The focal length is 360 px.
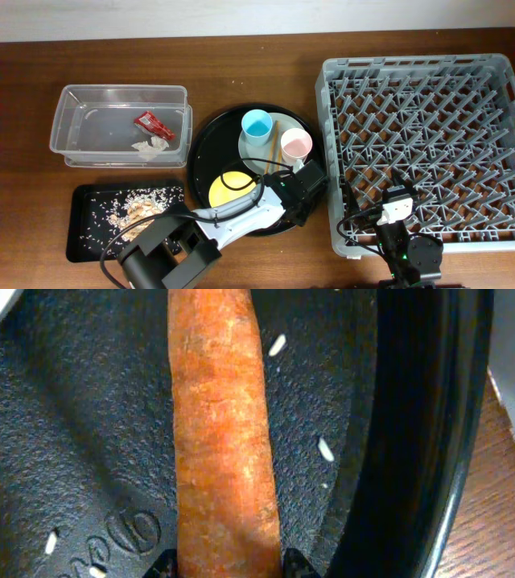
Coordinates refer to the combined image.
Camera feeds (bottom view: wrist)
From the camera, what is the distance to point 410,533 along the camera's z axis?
0.092 meters

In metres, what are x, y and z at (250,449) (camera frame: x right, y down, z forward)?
(-0.002, 0.004, 0.081)

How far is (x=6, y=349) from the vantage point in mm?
85

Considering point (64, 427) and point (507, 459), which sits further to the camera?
point (507, 459)

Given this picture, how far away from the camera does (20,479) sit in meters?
0.091

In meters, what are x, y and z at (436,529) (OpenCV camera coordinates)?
(0.043, 0.023, 0.089)

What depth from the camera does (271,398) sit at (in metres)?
0.096

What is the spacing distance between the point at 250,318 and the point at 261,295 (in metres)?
0.011

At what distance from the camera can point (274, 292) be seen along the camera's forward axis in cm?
9.2

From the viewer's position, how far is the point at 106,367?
8.9 centimetres

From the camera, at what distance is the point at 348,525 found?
0.344 feet

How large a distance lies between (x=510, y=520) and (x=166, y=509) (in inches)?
4.23

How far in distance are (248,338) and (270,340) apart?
1.2 centimetres

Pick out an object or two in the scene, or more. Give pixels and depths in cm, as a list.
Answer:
- round tray [90,452]: 9.2 cm

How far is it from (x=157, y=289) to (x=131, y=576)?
3.06 inches

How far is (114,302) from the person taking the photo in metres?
0.087

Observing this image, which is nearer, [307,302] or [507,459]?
[307,302]
